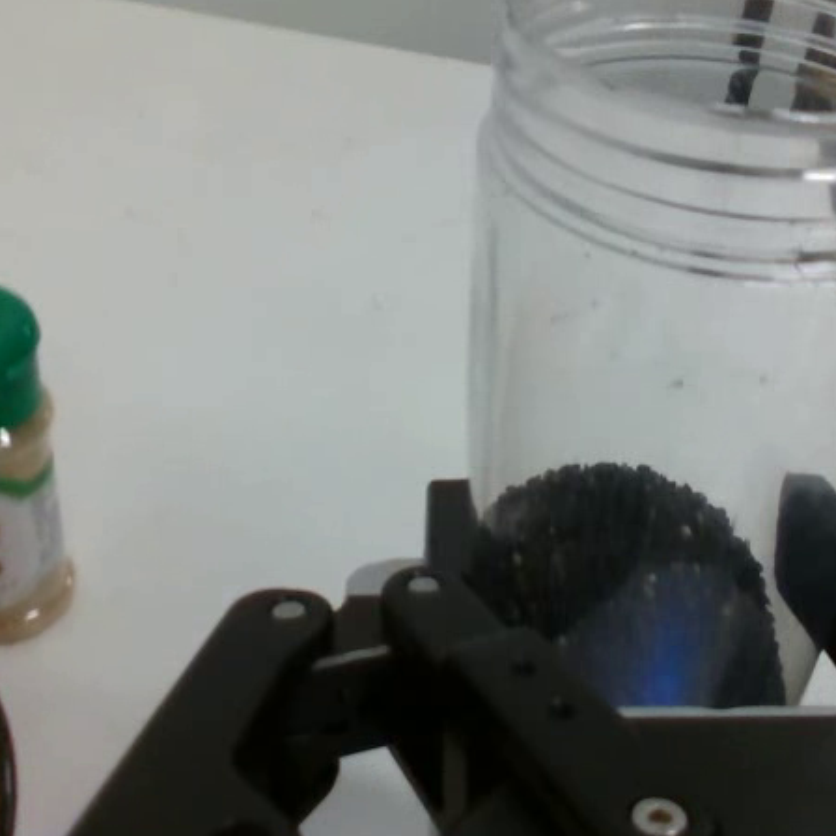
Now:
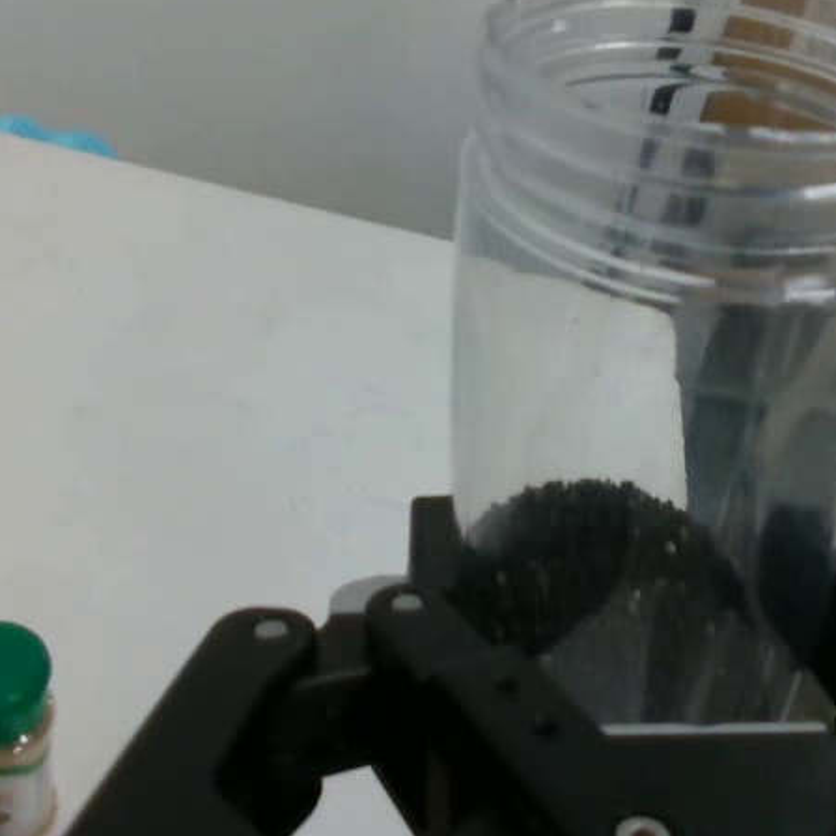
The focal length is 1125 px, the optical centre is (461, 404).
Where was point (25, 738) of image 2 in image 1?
[8, 434]
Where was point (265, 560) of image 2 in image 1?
[342, 356]
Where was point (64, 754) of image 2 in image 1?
[89, 535]
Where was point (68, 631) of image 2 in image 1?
[101, 414]
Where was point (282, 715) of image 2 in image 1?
on the gripper
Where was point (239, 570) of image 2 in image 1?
[311, 364]
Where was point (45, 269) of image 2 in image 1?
[98, 97]
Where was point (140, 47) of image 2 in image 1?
out of view
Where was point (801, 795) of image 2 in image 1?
on the gripper
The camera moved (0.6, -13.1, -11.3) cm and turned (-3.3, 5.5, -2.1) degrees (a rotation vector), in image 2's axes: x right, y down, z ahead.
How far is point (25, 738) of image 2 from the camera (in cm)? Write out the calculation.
In image 1: (8, 434)
Lens distortion: small
Corrected for the turn = (8, 434) rotated by (3.3, -5.5, 2.1) degrees = (-123, 350)
Shift in y = 350 − 738 = -388 px
Pixels from centre = 350 − 404 = -54 px
Depth = (focal length × move down − pixels from centre × move ahead) / shift = (1125 × (-13.1) − (-54) × (-11.3)) / (-388) = (-14737.5 − 610.2) / (-388) = -15347.7 / (-388) = 39.6 cm
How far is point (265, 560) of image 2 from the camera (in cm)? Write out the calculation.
In image 1: (342, 356)
Lens distortion: small
Corrected for the turn = (342, 356) rotated by (3.3, -5.5, 2.1) degrees = (234, 283)
Shift in y = 283 − 560 = -277 px
Pixels from centre = 283 − 404 = -121 px
Depth = (focal length × move down − pixels from centre × move ahead) / shift = (1125 × (-13.1) − (-121) × (-11.3)) / (-277) = (-14737.5 − 1367.3) / (-277) = -16104.8 / (-277) = 58.1 cm
